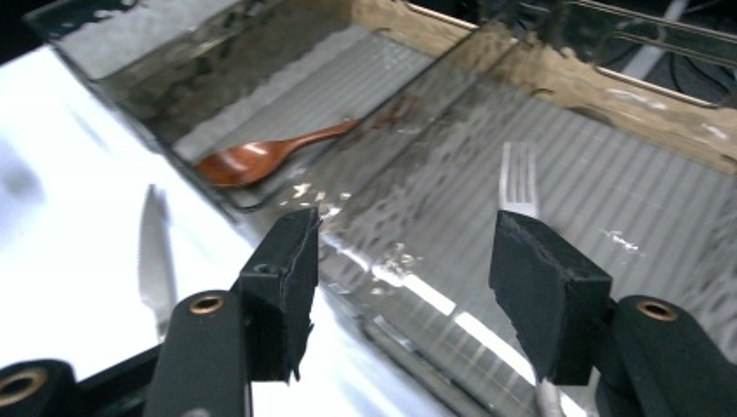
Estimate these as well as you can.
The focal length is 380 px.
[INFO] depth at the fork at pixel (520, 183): 0.263 metres
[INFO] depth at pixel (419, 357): 0.143 metres
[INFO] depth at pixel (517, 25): 0.287 metres
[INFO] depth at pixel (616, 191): 0.253 metres
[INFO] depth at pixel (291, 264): 0.074 metres
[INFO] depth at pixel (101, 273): 0.261 metres
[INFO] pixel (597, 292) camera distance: 0.068 metres
